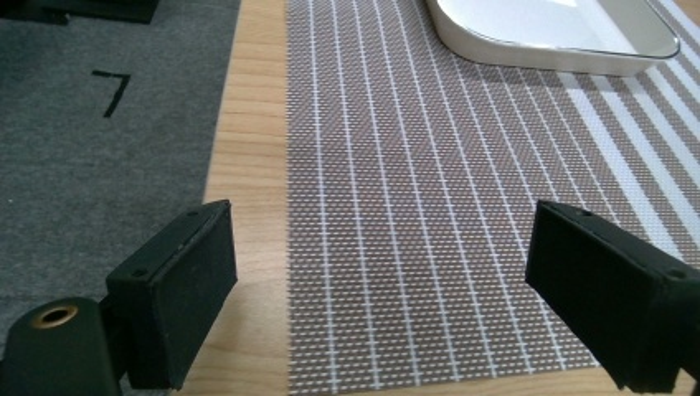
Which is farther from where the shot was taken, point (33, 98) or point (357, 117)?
point (33, 98)

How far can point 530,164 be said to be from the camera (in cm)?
16.3

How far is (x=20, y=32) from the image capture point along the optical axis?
1.08m

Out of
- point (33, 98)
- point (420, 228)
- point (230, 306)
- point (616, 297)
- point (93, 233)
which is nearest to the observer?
point (616, 297)

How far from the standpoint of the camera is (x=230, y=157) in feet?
0.46

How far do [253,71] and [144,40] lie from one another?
4.061 feet

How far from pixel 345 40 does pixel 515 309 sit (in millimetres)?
149

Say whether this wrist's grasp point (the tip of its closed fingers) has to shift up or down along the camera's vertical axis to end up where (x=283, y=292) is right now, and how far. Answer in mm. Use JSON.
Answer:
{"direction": "down", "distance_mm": 23}

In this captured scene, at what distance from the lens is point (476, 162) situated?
6.23 inches

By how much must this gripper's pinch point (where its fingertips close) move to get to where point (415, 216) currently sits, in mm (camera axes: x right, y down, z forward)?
(16, 0, 25)

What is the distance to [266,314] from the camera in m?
0.11

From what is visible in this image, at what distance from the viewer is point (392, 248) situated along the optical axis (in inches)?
5.13

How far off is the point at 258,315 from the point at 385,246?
0.05 meters

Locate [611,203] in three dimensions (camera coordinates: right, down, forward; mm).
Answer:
(117, 2, 159)

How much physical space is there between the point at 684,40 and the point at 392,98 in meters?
0.24

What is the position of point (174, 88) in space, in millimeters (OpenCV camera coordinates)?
(-525, -328, 1063)

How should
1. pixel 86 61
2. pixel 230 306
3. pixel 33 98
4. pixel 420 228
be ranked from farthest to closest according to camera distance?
pixel 86 61 > pixel 33 98 > pixel 420 228 > pixel 230 306

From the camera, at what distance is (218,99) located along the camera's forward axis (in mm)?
1064

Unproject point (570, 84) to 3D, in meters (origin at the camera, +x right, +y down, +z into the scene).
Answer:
(0.124, -0.064, 0.201)

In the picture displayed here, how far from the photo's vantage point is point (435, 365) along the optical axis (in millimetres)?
112

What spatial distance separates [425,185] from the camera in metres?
0.15

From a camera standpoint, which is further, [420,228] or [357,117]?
[357,117]

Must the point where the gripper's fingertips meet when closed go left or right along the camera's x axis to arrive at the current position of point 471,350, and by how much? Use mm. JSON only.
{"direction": "right", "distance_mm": 30}

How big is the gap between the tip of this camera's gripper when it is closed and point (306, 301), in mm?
35

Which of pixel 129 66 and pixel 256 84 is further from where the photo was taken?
pixel 129 66

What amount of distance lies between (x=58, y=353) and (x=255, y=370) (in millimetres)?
62

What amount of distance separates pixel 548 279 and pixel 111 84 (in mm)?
1251
